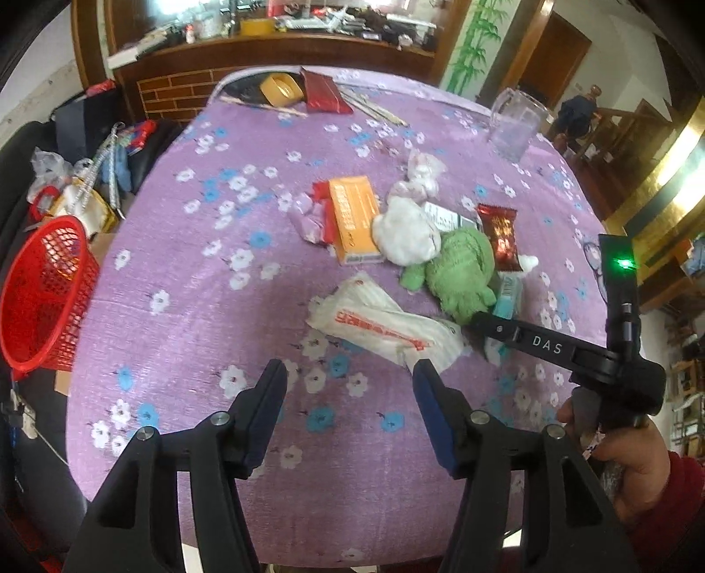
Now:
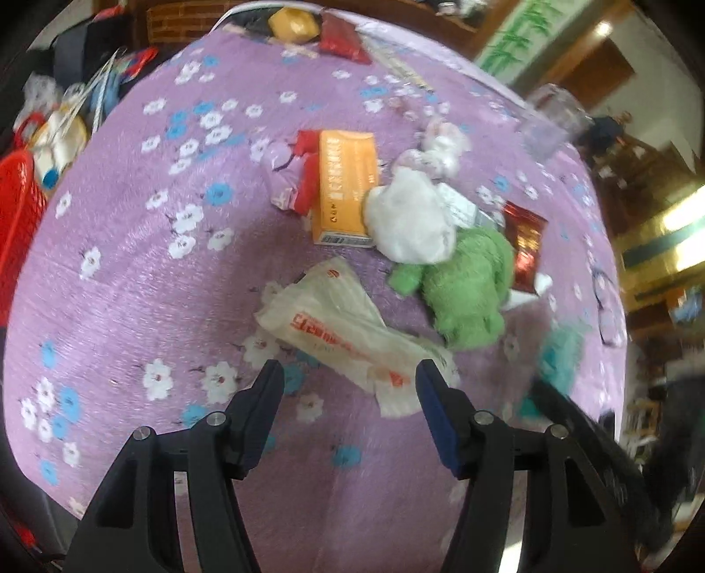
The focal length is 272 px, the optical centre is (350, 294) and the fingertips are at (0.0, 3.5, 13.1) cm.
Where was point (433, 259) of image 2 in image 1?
[428, 256]
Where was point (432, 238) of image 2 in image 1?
[423, 241]
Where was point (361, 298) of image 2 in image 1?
[382, 296]
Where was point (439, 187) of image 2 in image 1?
[424, 206]
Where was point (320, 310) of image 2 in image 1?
[354, 307]
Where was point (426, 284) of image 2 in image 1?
[428, 278]
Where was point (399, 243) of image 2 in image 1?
[401, 249]
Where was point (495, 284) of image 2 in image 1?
[479, 266]
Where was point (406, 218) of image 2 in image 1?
[402, 231]
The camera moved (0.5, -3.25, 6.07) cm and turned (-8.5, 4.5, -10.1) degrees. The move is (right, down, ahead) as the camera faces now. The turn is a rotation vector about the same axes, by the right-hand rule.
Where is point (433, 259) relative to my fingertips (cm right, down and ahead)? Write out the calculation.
Same point in image 1: (428, 256)
Lens distortion: small
With the camera's turn undone = (428, 256) rotated by (8.5, -4.5, 10.1) degrees = (416, 228)
Disparity in y = 228 - 259 = -31 px
Pixels from centre = 228 - 294 = -66 px
Depth = (focal length × move down - pixels from centre × move ahead) / disparity = (272 × (-3.25) - (-66) × 6.07) / (-31) = (-884 - (-400.62)) / (-31) = -483.38 / (-31) = 15.6 cm
Right of the camera ≈ 4.9 cm
Down from the camera ≈ -2.1 cm
Offset = (right, down, depth) - fingertips = (4.9, -2.1, 15.6) - (0.0, 3.5, 13.1) = (4.9, -5.6, 2.5) cm
Between the fingers? no
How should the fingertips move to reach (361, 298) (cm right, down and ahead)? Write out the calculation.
Same point in image 1: (382, 296)
Lens distortion: small
With the camera's turn undone = (382, 296) rotated by (8.5, -4.5, 10.1) degrees = (363, 259)
Disparity in y = 259 - 298 = -39 px
Pixels from centre = 259 - 294 = -35 px
Depth = (focal length × move down - pixels from centre × move ahead) / disparity = (272 × (-3.25) - (-35) × 6.07) / (-39) = (-884 - (-212.45)) / (-39) = -671.55 / (-39) = 17.2 cm
Right of the camera = (x - centre x) × depth / focal length = (361 - 350) × 17.2 / 272 = 0.7 cm
Down from the camera = (y - centre y) × depth / focal length = (298 - 294) × 17.2 / 272 = 0.3 cm
Offset = (right, down, depth) - fingertips = (0.7, 0.3, 17.2) - (0.0, 3.5, 13.1) = (0.7, -3.2, 4.1) cm
Between the fingers? no
